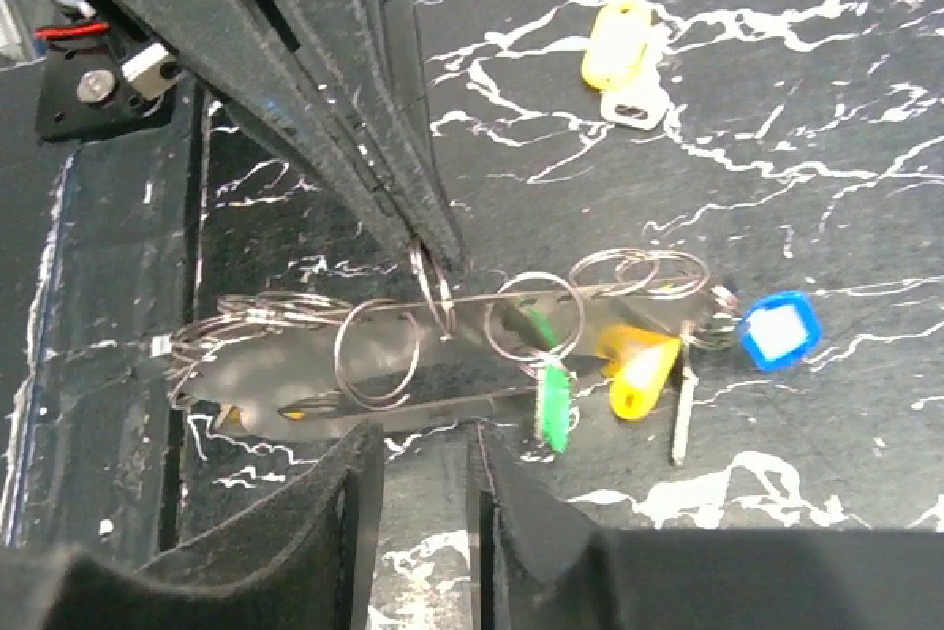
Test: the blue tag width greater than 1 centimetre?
yes
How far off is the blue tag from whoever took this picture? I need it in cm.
23.1 centimetres
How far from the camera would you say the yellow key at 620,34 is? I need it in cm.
28.7 centimetres
